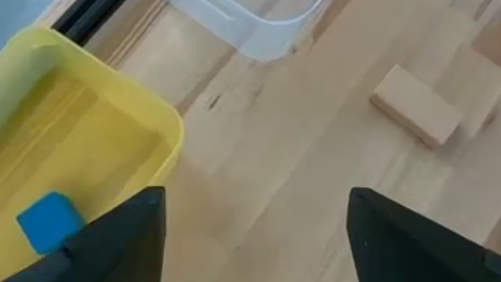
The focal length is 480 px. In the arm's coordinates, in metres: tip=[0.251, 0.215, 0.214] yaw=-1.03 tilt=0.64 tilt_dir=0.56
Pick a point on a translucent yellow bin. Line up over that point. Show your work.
Translucent yellow bin: at (27, 176)
Where the gripper would land: (244, 253)
Offset right in the image ≈ -0.154 m
Offset up in the image ≈ 0.053 m
Image right, in the arm's axes = (cos(yaw), sin(yaw)) = (cos(-1.03), sin(-1.03)) = (0.515, -0.857)
Image up, in the arm's axes = (-sin(yaw), cos(yaw)) = (0.857, 0.515)
Move = offset right · image right + offset up · image up = -0.154 · (0.515, -0.857) + 0.053 · (0.857, 0.515) = (-0.034, 0.159) m
New position = tip + move = (0.251, 0.215) + (-0.034, 0.159) = (0.217, 0.374) m
Distance to move = √((-0.034)² + 0.159²) = 0.163 m
Lined up before moving (within 0.02 m)? 0.163 ≥ 0.02, so no
